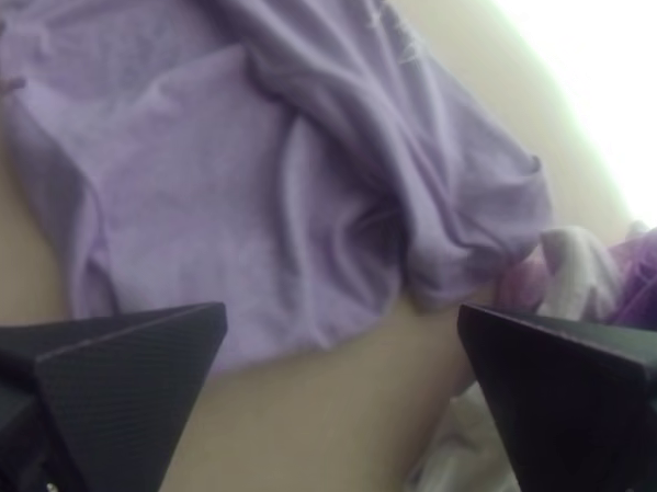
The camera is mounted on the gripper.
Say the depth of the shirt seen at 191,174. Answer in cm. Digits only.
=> 21.7
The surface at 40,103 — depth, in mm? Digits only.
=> 191
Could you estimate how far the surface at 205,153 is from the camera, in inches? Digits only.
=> 8.7
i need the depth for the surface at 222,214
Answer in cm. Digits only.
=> 22.0
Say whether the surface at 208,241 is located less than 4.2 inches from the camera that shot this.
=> No
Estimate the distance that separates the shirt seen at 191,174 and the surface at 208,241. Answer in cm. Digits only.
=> 4.3
